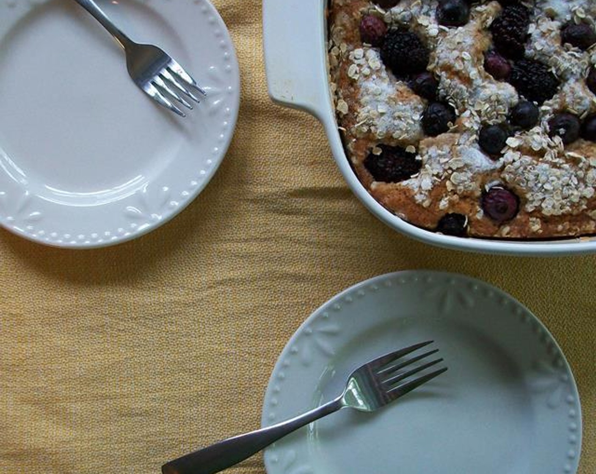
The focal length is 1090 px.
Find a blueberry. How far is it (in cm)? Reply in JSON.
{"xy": [500, 204], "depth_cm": 51.1}
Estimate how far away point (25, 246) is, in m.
0.587
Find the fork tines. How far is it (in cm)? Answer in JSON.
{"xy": [398, 376], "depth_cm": 55.9}
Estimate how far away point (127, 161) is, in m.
0.583
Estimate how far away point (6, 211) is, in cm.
57.4
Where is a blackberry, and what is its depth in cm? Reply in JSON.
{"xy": [392, 164], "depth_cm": 51.7}
